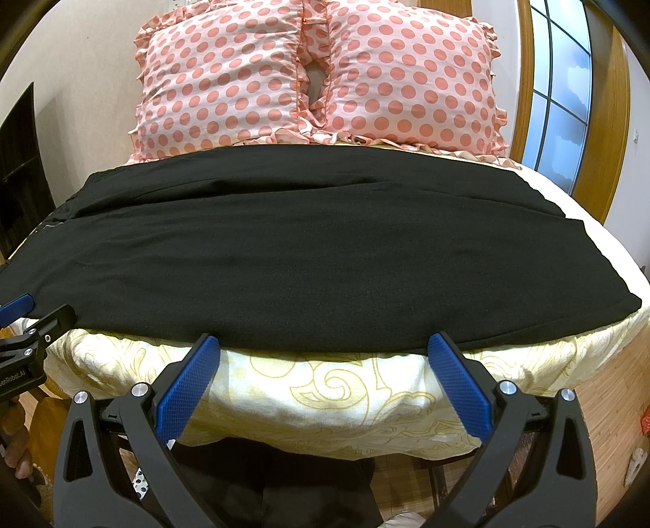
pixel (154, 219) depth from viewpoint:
21.3 centimeters.
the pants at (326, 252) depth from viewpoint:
16.1 centimeters.
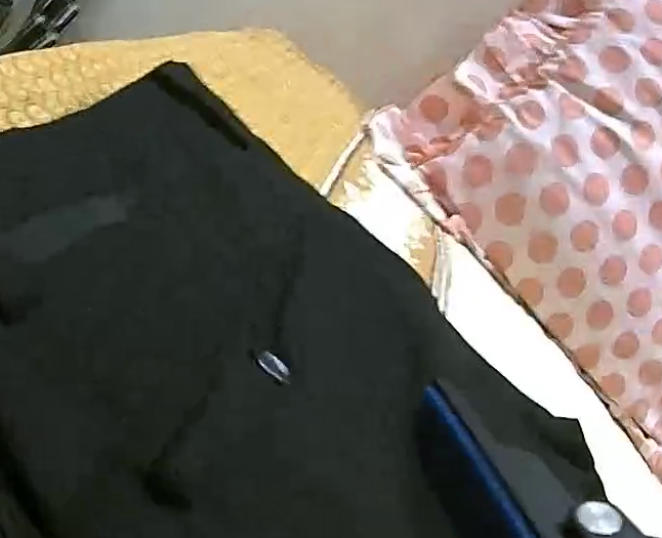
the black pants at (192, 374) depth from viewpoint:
16.6 centimeters.
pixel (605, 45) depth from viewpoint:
52.8 centimeters.
